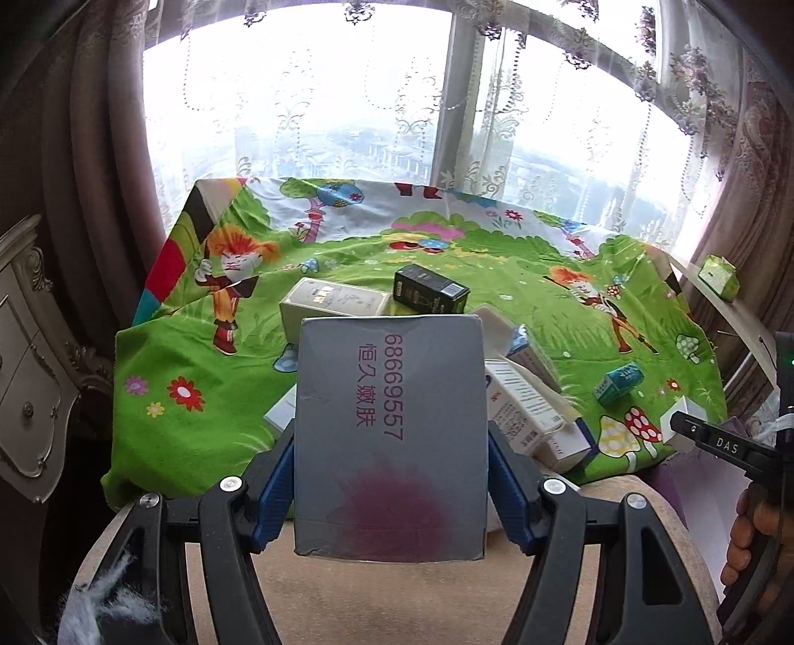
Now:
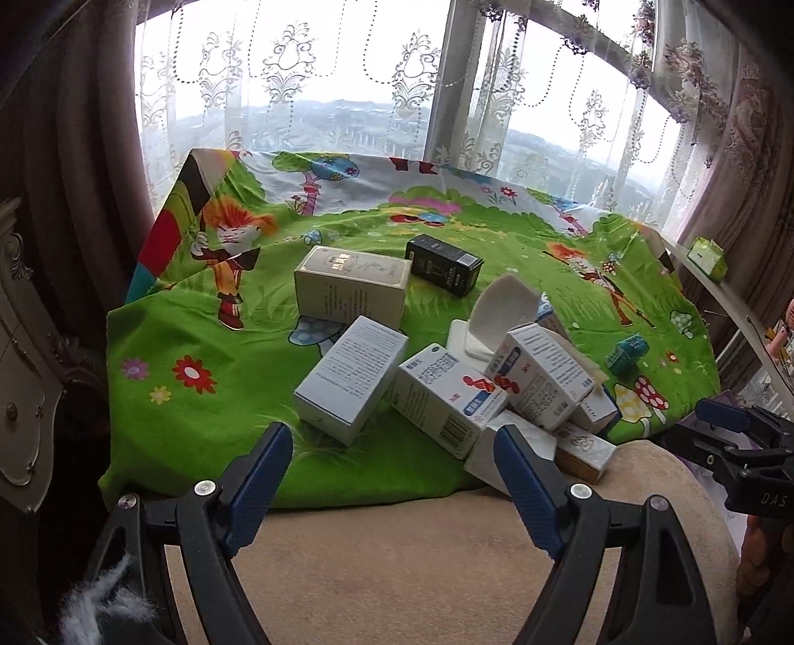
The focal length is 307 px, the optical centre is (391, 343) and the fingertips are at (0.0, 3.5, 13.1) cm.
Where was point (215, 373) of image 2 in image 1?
[204, 394]
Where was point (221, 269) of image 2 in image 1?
[220, 297]
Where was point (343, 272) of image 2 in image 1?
[323, 305]
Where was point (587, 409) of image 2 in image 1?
[554, 445]
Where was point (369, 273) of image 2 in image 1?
[347, 306]
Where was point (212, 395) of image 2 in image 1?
[200, 413]
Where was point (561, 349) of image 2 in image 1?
[529, 385]
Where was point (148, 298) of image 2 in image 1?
[151, 322]
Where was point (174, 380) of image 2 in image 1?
[168, 397]
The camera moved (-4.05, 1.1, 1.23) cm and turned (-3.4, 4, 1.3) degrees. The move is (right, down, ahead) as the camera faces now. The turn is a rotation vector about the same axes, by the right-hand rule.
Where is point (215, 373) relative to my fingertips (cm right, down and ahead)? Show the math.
Match in image 1: (204, 394)
Lens distortion: too large to triangulate
Depth by eye ~ 20.2 cm
Right of the camera ~ -13.2 cm
Down from the camera ~ 2.3 cm
Offset = (right, down, depth) - fingertips = (-13.2, 2.3, 20.2) - (0.0, 3.5, 13.1) = (-13.2, -1.2, 7.1) cm
Would the fingertips close on that exact spot? no
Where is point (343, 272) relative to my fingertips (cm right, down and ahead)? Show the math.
Match in image 1: (323, 305)
Lens distortion: small
With the camera's turn undone = (323, 305) rotated by (3.4, -4, -1.3) degrees = (298, 287)
Parallax in x = 298 - 343 = -45 px
Pixels from centre = 298 - 391 = -93 px
Depth = (focal length * move right - pixels from centre * move ahead) / parallax = (307 * (-4.05) - (-93) * 1.23) / (-45) = (-1243.35 - (-114.39)) / (-45) = -1128.96 / (-45) = 25.1 cm
Right of the camera = (x - centre x) * depth / focal length = (343 - 391) * 25.1 / 307 = -3.9 cm
Down from the camera = (y - centre y) * depth / focal length = (272 - 343) * 25.1 / 307 = -5.8 cm
Offset = (right, down, depth) - fingertips = (-3.9, -5.8, 25.1) - (0.0, 3.5, 13.1) = (-3.9, -9.3, 12.0) cm
Would the fingertips close on that exact spot? no
